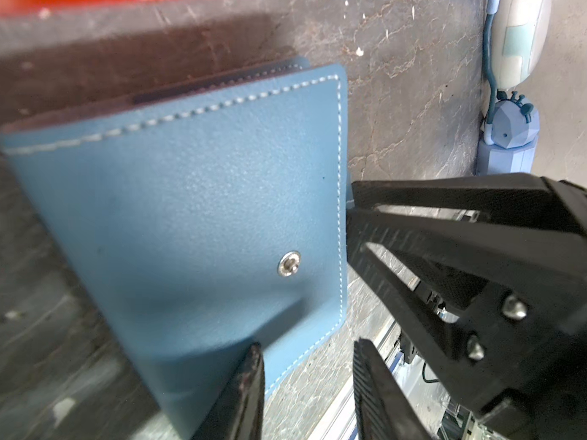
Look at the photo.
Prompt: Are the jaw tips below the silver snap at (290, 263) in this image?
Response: yes

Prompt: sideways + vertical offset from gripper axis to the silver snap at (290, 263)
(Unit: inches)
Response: left: 0.2, then up: 1.2

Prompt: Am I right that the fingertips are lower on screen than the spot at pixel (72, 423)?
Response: no

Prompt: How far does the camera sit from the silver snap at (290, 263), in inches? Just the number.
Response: 3.6

